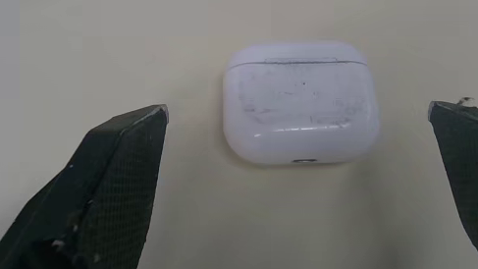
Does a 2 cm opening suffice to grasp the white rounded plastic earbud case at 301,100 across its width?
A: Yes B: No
B: No
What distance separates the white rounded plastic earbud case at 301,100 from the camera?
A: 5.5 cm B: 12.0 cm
B: 12.0 cm
